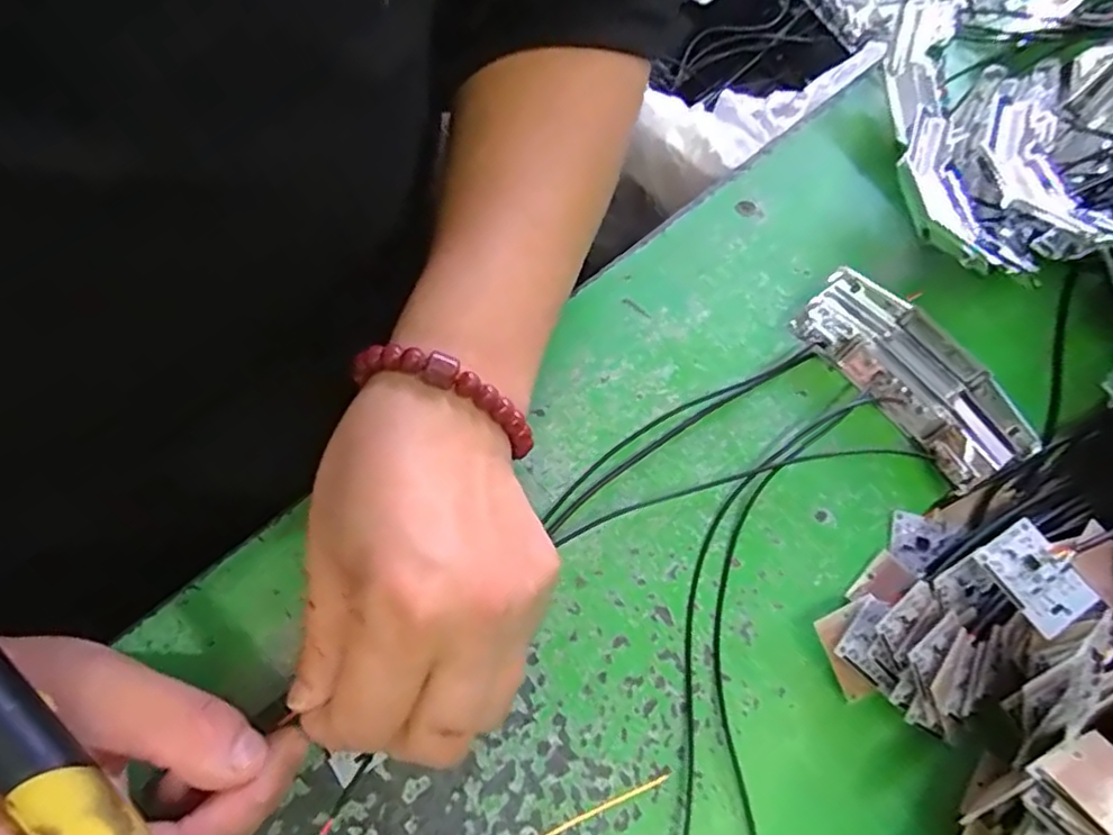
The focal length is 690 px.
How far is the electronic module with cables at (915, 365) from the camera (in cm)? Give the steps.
Edge pixels: (831, 274), (1022, 457)
Physical size ≈ 10.9 cm
Size in pixels = √((1022 - 831)² + (457 - 274)²) = 265 px
Depth = focal length × physical size / size in pixels = 690 × 10.9 / 265 = 28.4 cm
